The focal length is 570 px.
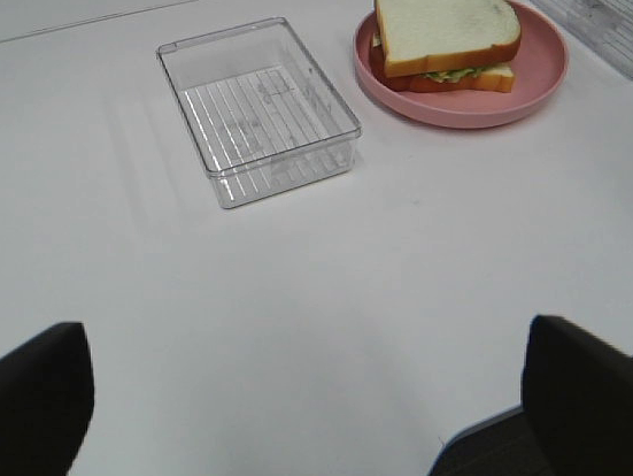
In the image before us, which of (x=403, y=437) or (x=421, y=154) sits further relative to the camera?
(x=421, y=154)

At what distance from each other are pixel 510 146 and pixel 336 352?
0.850 ft

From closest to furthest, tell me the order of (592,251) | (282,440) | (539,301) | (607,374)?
(607,374) < (282,440) < (539,301) < (592,251)

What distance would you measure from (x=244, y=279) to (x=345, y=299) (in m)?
0.077

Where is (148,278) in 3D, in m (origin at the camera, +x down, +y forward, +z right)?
(0.031, 0.429, -0.127)

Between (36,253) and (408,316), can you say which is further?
(36,253)

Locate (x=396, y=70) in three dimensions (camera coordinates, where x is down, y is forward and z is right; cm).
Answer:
(-15.8, 52.9, 7.6)

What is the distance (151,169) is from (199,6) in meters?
0.274

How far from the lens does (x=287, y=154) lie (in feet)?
1.474

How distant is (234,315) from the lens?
0.409 m

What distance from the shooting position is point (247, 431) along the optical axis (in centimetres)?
35.9

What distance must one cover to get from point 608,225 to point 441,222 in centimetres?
13.0

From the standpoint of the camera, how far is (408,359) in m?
0.388

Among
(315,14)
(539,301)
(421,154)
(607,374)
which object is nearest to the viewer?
(607,374)

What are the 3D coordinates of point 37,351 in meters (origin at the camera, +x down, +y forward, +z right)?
(0.020, 0.101, -0.049)

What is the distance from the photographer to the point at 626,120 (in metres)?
0.535

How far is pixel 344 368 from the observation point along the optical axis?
15.11 inches

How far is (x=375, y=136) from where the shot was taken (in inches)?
20.72

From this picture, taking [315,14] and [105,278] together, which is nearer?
[105,278]

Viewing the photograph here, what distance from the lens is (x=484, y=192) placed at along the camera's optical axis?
48.0cm

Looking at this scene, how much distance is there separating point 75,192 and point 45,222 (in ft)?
0.119

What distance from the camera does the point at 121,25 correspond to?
0.644 m

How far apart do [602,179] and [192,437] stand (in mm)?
386
